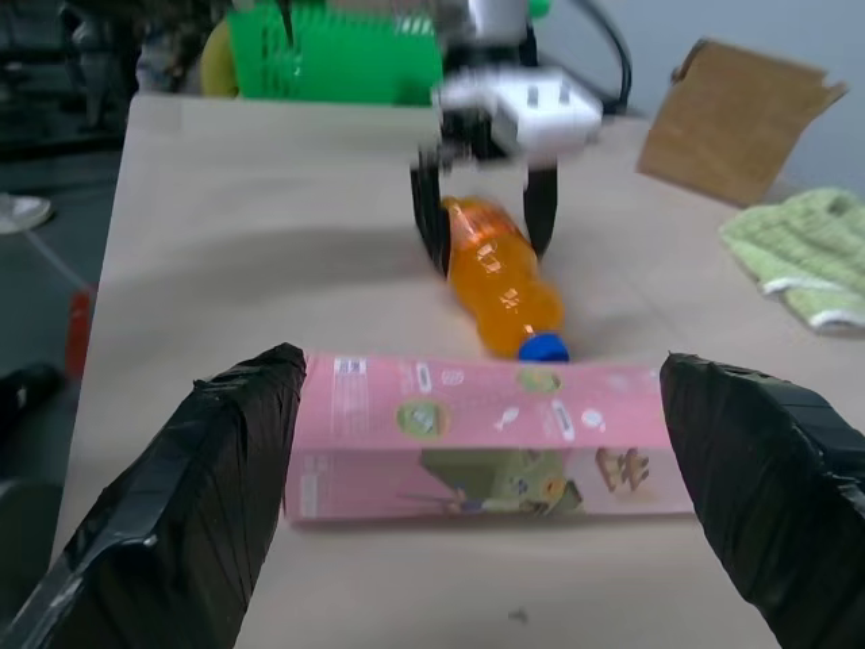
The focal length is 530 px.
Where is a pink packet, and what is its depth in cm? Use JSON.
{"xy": [400, 436], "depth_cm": 22.2}
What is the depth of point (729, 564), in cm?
7.8
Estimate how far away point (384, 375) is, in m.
0.244
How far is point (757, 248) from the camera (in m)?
0.449
